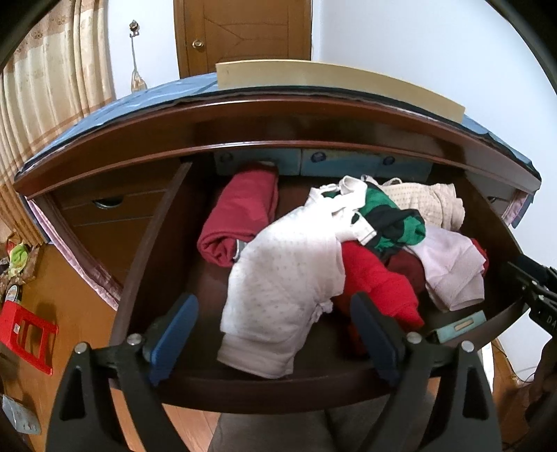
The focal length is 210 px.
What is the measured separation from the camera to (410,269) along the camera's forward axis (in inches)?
5.85

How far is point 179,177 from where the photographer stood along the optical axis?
16.2cm

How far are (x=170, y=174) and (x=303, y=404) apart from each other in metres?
0.220

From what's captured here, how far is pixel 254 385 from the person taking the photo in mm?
67

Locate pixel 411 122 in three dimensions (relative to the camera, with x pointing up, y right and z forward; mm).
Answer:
(93, 113, 128)

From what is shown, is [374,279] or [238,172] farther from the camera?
[238,172]

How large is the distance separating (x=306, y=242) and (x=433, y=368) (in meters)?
0.096

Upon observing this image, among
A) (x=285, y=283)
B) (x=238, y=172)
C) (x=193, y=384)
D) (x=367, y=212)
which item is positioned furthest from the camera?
(x=238, y=172)

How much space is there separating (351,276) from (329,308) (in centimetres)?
2.8

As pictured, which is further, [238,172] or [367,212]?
[238,172]

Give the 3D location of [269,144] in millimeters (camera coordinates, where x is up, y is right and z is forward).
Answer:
(78, -2, 167)

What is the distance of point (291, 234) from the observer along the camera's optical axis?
0.421 ft

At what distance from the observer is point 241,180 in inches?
8.36

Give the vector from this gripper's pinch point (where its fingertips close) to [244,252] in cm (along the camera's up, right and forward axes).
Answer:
(2.6, -1.7, 0.1)

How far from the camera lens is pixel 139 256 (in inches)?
4.17

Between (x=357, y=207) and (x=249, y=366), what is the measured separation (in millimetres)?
129

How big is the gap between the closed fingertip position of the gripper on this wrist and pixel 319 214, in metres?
0.059

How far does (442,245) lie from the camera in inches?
5.70

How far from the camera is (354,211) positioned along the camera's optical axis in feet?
0.484

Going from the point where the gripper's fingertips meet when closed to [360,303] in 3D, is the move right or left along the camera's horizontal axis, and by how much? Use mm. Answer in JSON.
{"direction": "right", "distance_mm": 39}

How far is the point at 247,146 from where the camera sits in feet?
0.550

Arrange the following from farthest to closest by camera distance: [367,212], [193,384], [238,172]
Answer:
1. [238,172]
2. [367,212]
3. [193,384]

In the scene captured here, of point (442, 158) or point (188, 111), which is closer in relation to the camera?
point (188, 111)

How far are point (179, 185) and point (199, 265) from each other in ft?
0.235

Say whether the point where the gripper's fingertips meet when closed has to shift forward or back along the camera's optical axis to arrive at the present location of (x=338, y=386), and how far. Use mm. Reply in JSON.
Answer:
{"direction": "back", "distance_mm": 65}

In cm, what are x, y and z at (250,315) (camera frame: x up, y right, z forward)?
(-4.1, -1.2, 10.8)

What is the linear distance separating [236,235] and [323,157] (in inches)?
6.63
